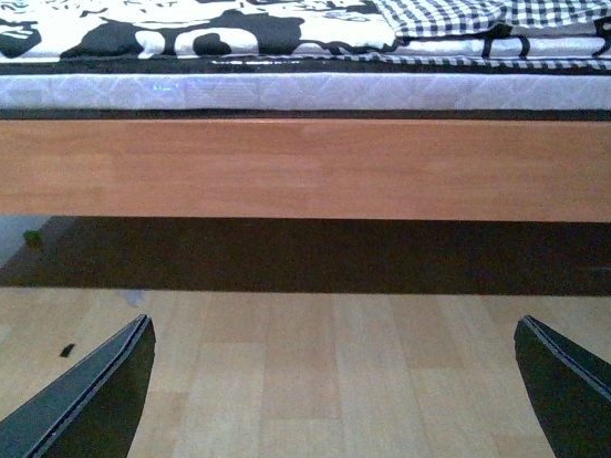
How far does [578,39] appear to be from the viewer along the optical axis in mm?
707

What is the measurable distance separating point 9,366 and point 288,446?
0.550m

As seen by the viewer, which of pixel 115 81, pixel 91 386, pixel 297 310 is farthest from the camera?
pixel 297 310

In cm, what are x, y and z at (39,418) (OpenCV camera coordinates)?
(-4.2, 3.0, 6.8)

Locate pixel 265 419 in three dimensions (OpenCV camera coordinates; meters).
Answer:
(-0.066, 0.311, 0.711)

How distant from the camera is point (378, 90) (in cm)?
68.6

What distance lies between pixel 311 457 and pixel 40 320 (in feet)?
2.126

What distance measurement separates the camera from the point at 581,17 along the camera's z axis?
0.694m

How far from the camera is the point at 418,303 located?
0.973 m

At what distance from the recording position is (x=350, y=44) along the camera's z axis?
69.6 cm

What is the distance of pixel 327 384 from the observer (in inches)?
30.65

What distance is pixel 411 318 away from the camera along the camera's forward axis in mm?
932

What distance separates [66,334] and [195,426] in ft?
1.226

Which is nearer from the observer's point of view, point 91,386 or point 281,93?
point 91,386

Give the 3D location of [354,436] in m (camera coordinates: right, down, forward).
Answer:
(0.076, 0.320, 0.675)

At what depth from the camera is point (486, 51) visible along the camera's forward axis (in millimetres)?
698

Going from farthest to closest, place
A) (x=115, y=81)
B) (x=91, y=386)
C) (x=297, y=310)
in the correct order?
(x=297, y=310) > (x=115, y=81) > (x=91, y=386)

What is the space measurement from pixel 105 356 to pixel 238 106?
2.139 ft

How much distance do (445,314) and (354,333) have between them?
208 millimetres

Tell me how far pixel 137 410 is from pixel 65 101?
2.402 feet

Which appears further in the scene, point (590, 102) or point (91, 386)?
point (590, 102)

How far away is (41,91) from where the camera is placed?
68.3cm

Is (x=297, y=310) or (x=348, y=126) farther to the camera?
(x=297, y=310)
